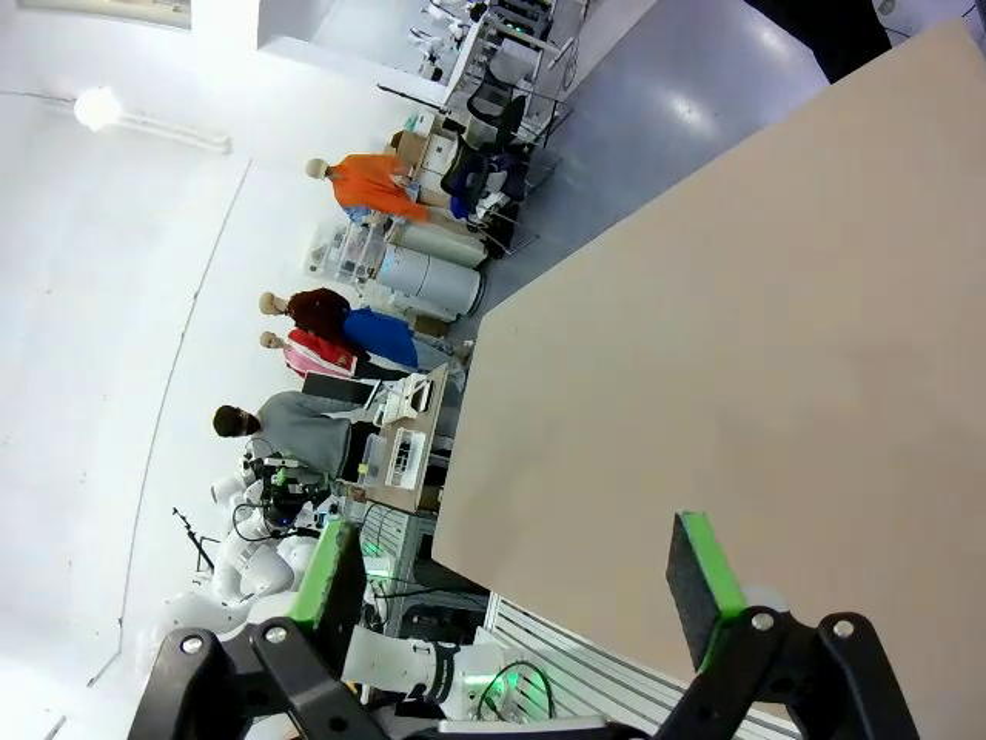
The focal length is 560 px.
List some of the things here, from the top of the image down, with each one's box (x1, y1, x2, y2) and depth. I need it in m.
black office chair: [465, 68, 561, 146]; 3.911 m
cardboard box: [394, 131, 427, 166]; 3.760 m
black office chair: [441, 136, 539, 254]; 3.782 m
white barrel: [377, 245, 481, 314]; 4.423 m
white plastic object: [387, 429, 427, 490]; 2.266 m

